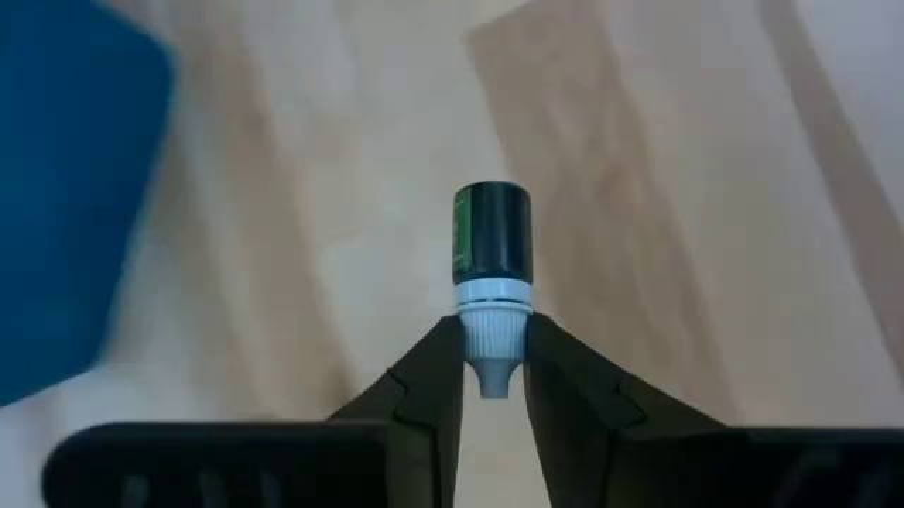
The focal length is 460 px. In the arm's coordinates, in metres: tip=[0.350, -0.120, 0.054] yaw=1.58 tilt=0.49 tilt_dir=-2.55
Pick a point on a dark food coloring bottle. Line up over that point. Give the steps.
Dark food coloring bottle: pixel (492, 261)
Going straight down, the gripper lands at: (497, 337)
Offset right in the image ≈ 0.001 m
Offset up in the image ≈ 0.018 m
Image right, in the arm's axes = (cos(yaw), sin(yaw)) = (cos(1.58), sin(1.58)) = (-0.009, 1.000)
Image up, in the arm's axes = (-sin(yaw), cos(yaw)) = (-1.000, -0.009)
Move = offset right · image right + offset up · image up = 0.001 · (-0.009, 1.000) + 0.018 · (-1.000, -0.009) = (-0.018, 0.001) m
Target = tip + move = (0.350, -0.120) + (-0.018, 0.001) = (0.332, -0.119) m
Length of the move = √((-0.018)² + 0.001²) = 0.018 m
Lined up before moving (within 0.02 m)? 0.018 < 0.02, so yes
